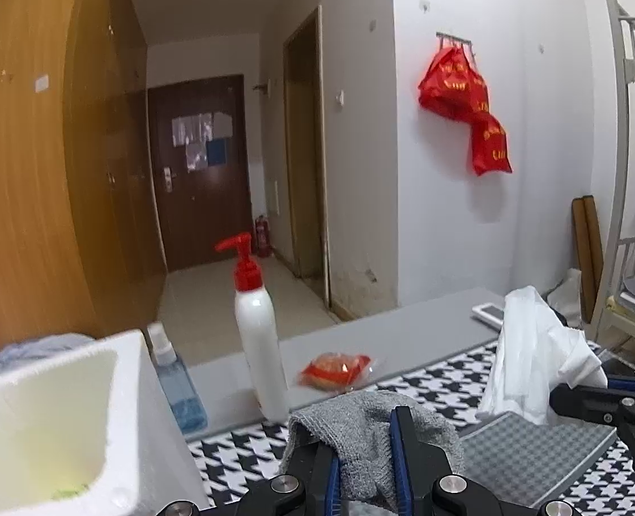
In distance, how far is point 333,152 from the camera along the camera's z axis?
1.923 m

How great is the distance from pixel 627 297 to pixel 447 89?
45.67 inches

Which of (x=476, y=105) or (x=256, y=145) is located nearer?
(x=476, y=105)

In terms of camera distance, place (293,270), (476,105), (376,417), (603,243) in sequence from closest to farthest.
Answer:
(376,417) < (476,105) < (603,243) < (293,270)

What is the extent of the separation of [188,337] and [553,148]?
254.3 centimetres

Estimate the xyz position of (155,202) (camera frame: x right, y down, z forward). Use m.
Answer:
(-1.745, -0.657, 3.460)

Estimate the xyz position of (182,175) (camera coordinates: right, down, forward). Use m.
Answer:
(-1.444, -0.915, 3.468)

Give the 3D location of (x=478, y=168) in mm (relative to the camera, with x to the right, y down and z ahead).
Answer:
(691, -425, 1404)

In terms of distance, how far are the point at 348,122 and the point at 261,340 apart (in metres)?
1.583

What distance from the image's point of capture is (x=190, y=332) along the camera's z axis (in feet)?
7.357

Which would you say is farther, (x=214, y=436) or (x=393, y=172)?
(x=393, y=172)

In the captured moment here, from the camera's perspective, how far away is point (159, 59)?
9.994ft

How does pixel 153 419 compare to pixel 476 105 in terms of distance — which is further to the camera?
pixel 476 105

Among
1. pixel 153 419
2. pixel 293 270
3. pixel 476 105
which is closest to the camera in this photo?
pixel 153 419

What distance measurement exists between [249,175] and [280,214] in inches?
31.07

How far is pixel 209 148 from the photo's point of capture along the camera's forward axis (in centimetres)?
349.4

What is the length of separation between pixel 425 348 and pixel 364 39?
4.947 feet

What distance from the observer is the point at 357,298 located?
193.2 centimetres

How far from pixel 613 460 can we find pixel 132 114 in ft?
10.609

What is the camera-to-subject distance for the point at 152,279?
2.685m

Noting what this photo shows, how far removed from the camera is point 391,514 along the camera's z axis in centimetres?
22.2

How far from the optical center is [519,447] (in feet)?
0.866

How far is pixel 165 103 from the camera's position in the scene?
320.9cm
